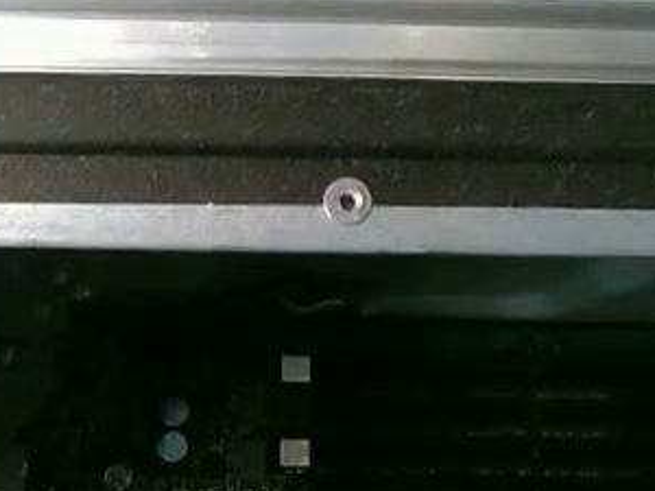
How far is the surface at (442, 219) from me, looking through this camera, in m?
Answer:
about 0.090 meters
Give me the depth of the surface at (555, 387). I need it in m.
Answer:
about 0.236 meters
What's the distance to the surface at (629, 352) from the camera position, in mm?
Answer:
about 240 millimeters
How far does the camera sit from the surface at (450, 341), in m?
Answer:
about 0.238 meters
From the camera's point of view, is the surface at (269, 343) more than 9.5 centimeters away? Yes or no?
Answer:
yes
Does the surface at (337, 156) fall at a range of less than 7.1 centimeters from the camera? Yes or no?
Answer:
no
